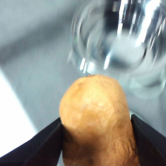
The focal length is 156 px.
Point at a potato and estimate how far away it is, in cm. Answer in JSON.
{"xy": [97, 121], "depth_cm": 9.5}
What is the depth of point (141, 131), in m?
0.10
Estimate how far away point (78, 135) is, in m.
0.10
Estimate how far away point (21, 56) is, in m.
0.48
